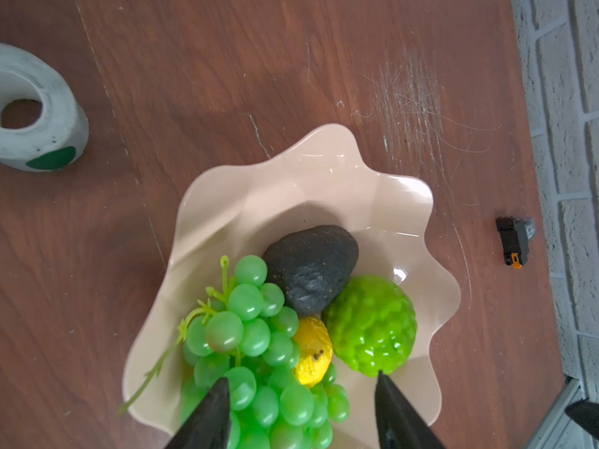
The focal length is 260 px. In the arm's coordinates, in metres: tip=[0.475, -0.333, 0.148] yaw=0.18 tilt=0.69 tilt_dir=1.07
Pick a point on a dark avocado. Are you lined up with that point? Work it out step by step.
Dark avocado: pixel (312, 258)
Where the gripper would land if lowered straight down: (261, 347)
Offset right in the picture ≈ 0.045 m
Offset up in the picture ≈ 0.042 m
Picture right, in the arm's axes = (cos(yaw), sin(yaw)) = (cos(0.18), sin(0.18)) = (0.984, 0.179)
Picture up, in the arm's axes = (-sin(yaw), cos(yaw)) = (-0.179, 0.984)
Move = offset right × picture right + offset up × picture up = 0.045 × (0.984, 0.179) + 0.042 × (-0.179, 0.984) = (0.037, 0.049) m
Goal = tip + move = (0.475, -0.333) + (0.037, 0.049) = (0.512, -0.284) m
Length of the move = √(0.037² + 0.049²) = 0.061 m
Lined up (within 0.02 m)? 0.061 ≥ 0.02, so no
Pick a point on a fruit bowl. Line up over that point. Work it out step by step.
Fruit bowl: pixel (245, 205)
Where the gripper would land if lowered straight down: (261, 347)
Offset right in the picture ≈ 0.004 m
Offset up in the picture ≈ 0.078 m
Picture right, in the arm's axes = (cos(yaw), sin(yaw)) = (cos(0.18), sin(0.18)) = (0.984, 0.179)
Picture up, in the arm's axes = (-sin(yaw), cos(yaw)) = (-0.179, 0.984)
Move = offset right × picture right + offset up × picture up = 0.004 × (0.984, 0.179) + 0.078 × (-0.179, 0.984) = (-0.010, 0.077) m
Goal = tip + move = (0.475, -0.333) + (-0.010, 0.077) = (0.465, -0.256) m
Length of the move = √((-0.010)² + 0.077²) = 0.078 m
Lined up already (within 0.02 m)? 0.078 ≥ 0.02, so no
